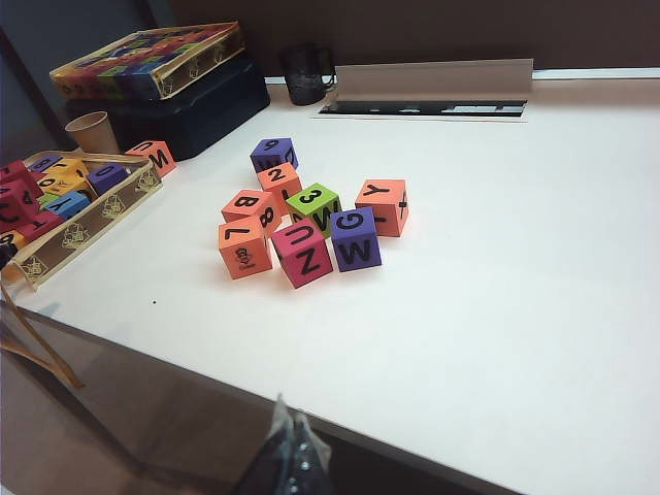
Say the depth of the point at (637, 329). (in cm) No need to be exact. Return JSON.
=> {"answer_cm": 40}
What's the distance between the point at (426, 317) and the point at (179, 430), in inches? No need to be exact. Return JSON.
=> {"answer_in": 43}
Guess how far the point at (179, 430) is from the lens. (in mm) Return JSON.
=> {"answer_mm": 1302}
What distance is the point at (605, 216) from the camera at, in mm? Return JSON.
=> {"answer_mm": 517}
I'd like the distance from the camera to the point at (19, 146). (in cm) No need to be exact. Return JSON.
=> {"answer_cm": 266}
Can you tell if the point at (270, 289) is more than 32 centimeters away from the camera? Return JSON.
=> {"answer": true}
